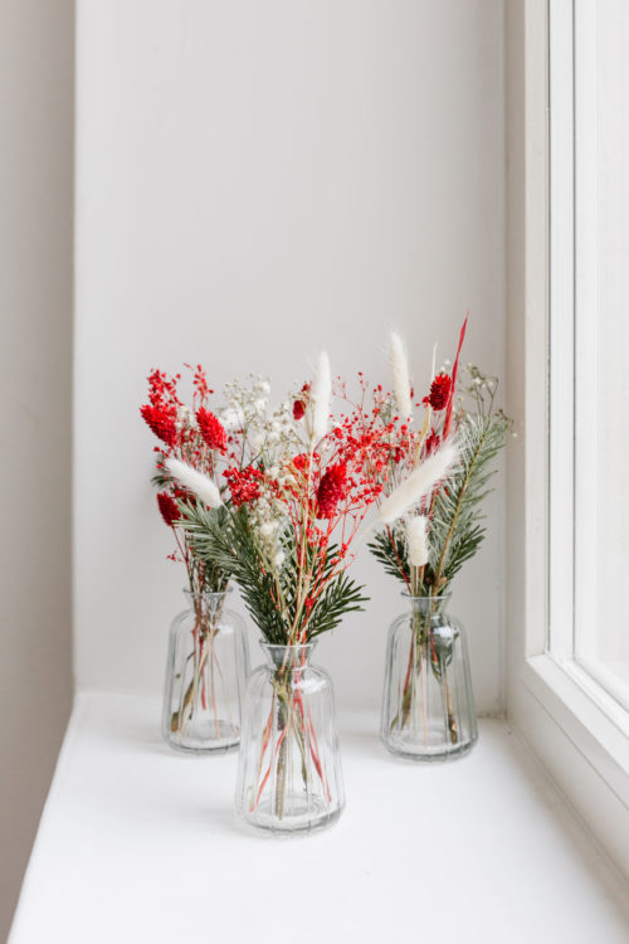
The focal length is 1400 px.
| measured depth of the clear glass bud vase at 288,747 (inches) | 34 |
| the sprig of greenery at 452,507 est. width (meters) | 0.04 |
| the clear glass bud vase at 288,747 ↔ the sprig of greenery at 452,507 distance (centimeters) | 21 |
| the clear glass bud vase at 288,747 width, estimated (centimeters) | 6 |
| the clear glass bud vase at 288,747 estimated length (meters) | 0.11 |
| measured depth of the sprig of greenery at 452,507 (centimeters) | 96 |
